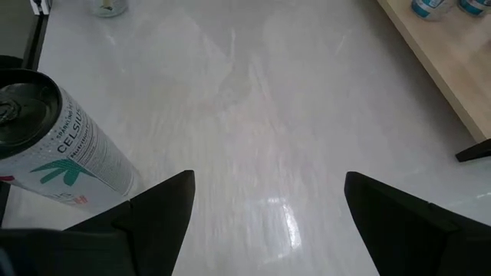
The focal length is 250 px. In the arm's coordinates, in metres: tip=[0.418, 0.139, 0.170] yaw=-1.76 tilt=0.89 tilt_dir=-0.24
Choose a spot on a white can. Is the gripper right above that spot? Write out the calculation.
White can: pixel (62, 160)
Spot straight below the gripper: (250, 242)
Gap right in the image ~ -0.113 m
Gap up in the image ~ 0.019 m
Image right, in the arm's axes = (cos(yaw), sin(yaw)) = (cos(-1.76), sin(-1.76)) = (-0.188, -0.982)
Image up, in the arm's axes = (-sin(yaw), cos(yaw)) = (0.982, -0.188)
Move = gap right * image right + gap up * image up = -0.113 * (-0.188, -0.982) + 0.019 * (0.982, -0.188) = (0.040, 0.107) m
Target = tip + move = (0.418, 0.139) + (0.040, 0.107) = (0.458, 0.246) m
Distance to move = sqrt(0.040**2 + 0.107**2) = 0.114 m
Lined up (within 0.02 m)? 0.114 >= 0.02, so no
